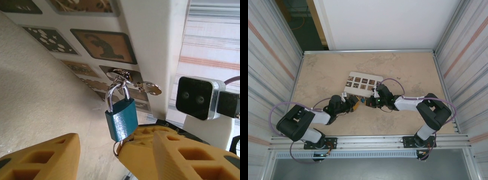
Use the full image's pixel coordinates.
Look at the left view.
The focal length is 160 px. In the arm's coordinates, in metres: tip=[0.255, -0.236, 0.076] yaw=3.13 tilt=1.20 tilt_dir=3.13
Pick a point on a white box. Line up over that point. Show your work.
White box: at (156, 32)
Where the gripper would land: (35, 114)
Error right in the image ≈ -0.007 m (measured parallel to the ground, though from here the point appears right of the landing spot)
Error up in the image ≈ 0.063 m
Image right, in the arm's axes = (cos(yaw), sin(yaw)) = (cos(3.13), sin(3.13)) = (-1.000, 0.012)
Image up, in the arm's axes = (-sin(yaw), cos(yaw)) = (-0.012, -1.000)
Move = error right · image right + error up · image up = -0.007 · (-1.000, 0.012) + 0.063 · (-0.012, -1.000) = (0.006, -0.063) m
New position = tip + move = (0.255, -0.236) + (0.006, -0.063) = (0.261, -0.299) m
Length of the move = √(0.006² + (-0.063)²) = 0.063 m
Lined up before moving (within 0.02 m)? 0.063 ≥ 0.02, so no
